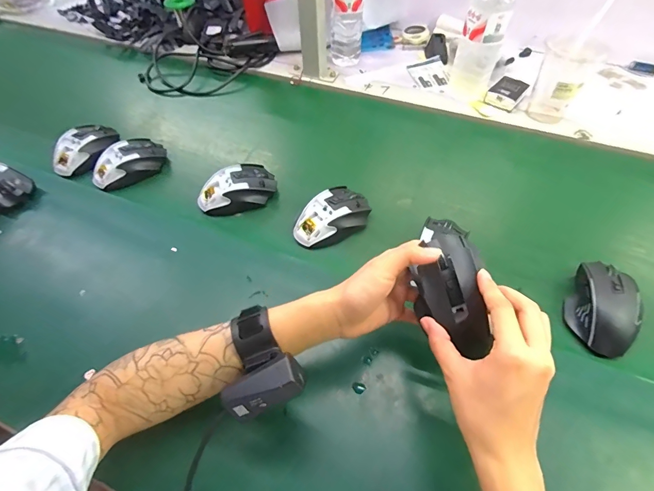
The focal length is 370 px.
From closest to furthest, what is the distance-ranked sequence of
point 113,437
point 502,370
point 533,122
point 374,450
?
point 502,370 → point 113,437 → point 374,450 → point 533,122

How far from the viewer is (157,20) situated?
0.86 m

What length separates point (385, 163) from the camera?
2.878 feet

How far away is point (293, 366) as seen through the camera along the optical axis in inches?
12.12

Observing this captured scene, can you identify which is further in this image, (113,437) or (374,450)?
(374,450)

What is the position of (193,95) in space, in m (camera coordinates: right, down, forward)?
(-0.273, -0.307, 0.754)

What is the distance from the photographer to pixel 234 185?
53.8 centimetres

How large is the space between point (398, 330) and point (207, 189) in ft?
1.12

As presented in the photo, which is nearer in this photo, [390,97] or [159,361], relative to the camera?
[159,361]

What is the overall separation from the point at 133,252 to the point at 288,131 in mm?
411

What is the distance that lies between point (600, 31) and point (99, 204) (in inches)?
38.64

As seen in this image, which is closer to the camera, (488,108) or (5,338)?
(5,338)

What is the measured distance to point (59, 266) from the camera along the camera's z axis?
1.632 feet

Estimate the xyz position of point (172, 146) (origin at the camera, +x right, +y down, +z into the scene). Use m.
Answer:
(-0.272, -0.175, 0.649)

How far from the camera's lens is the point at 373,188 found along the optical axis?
90.1 cm

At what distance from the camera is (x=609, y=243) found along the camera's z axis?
2.352 ft

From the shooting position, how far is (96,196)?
1.912 ft

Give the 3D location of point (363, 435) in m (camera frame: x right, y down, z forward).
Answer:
(0.036, 0.188, 0.368)

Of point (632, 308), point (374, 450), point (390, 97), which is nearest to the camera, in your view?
point (374, 450)

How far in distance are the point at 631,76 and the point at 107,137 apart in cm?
100.2

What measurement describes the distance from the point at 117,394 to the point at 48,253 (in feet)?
0.99

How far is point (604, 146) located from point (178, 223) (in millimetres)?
699

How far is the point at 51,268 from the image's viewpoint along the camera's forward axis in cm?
49.5
